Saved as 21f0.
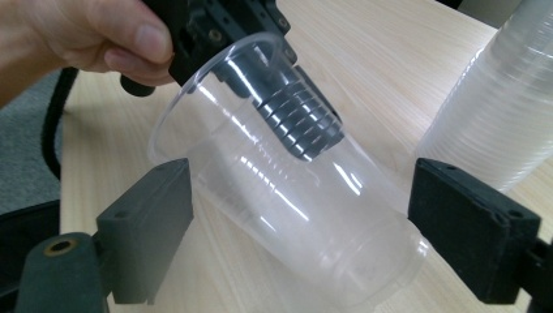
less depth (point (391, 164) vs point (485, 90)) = point (485, 90)
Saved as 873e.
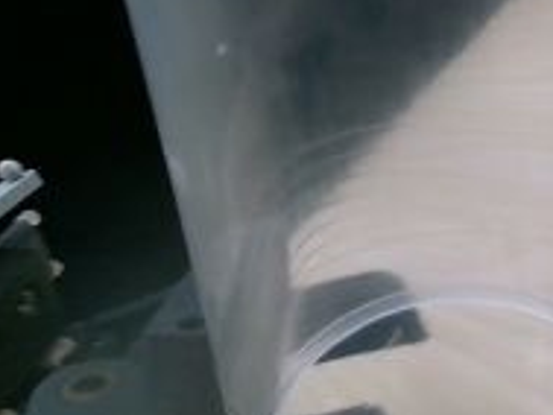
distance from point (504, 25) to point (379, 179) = 1.8 cm
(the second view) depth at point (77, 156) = 118.2 cm
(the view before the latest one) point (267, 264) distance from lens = 17.2 cm
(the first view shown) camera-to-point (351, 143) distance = 12.7 cm
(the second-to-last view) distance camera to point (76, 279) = 5.2 cm
